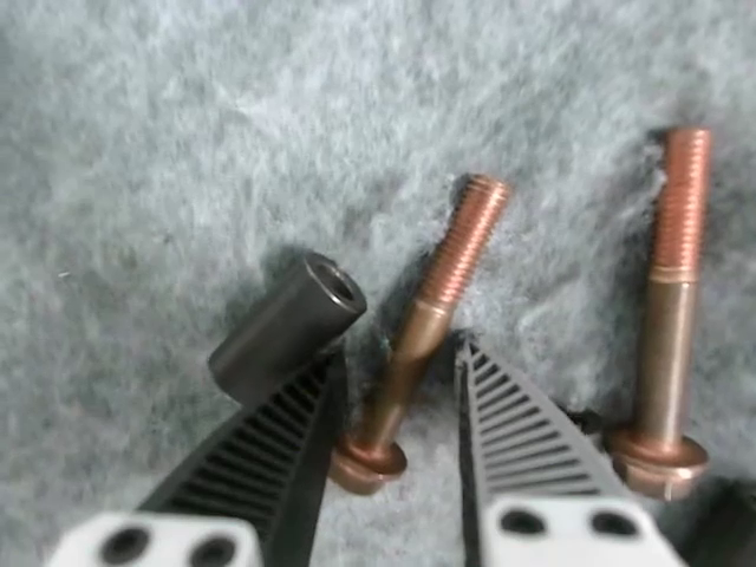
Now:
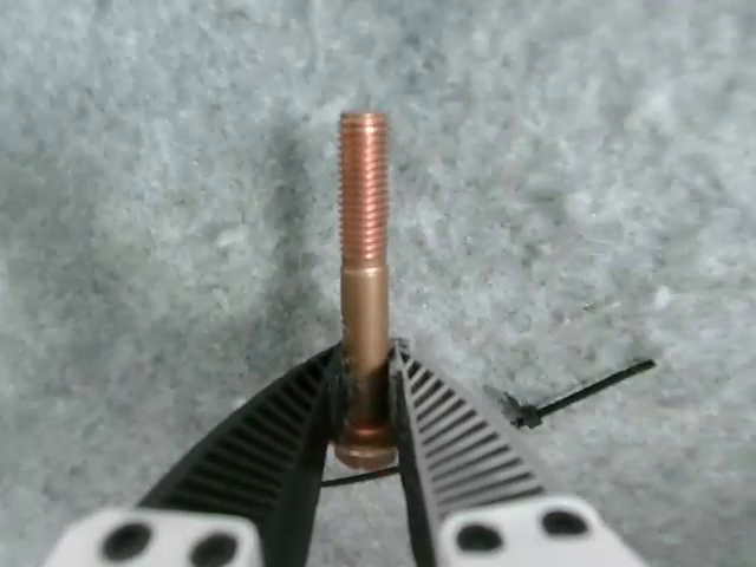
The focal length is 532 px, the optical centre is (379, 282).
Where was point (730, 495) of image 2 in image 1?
out of view
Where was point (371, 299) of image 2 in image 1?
moved
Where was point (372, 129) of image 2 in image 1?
moved
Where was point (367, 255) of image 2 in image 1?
moved
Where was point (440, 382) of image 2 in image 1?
on the gripper
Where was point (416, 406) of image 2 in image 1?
on the gripper
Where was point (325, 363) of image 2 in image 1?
on the gripper
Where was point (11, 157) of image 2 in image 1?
out of view
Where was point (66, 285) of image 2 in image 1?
out of view
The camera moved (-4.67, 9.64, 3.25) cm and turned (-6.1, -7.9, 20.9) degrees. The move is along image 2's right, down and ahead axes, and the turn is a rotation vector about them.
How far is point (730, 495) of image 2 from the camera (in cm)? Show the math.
Match in image 1: out of view, so can't triangulate
Depth by eye ≈ 14.5 cm
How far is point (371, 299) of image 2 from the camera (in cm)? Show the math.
Match in image 1: it moved, so can't triangulate
Depth by eye ≈ 10.8 cm
